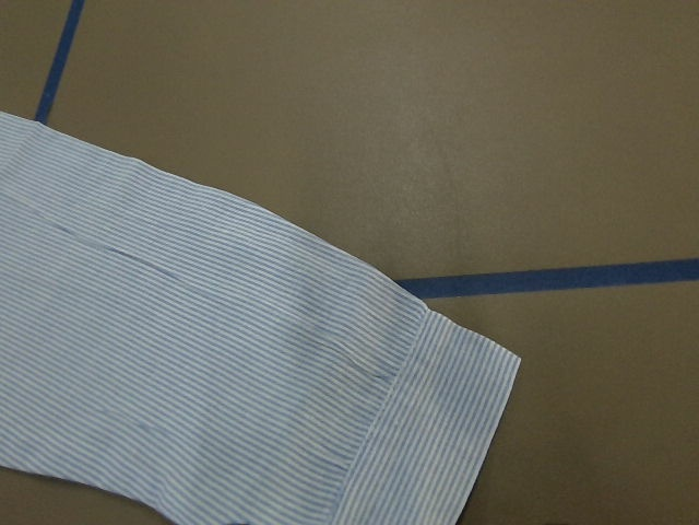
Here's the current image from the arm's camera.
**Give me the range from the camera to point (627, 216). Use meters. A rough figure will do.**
0.23m

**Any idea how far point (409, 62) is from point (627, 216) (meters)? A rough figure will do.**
0.14m

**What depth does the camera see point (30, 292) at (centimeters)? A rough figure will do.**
25cm

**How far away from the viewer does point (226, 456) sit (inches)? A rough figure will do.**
8in

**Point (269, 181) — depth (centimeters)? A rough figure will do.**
26cm

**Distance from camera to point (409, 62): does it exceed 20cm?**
yes

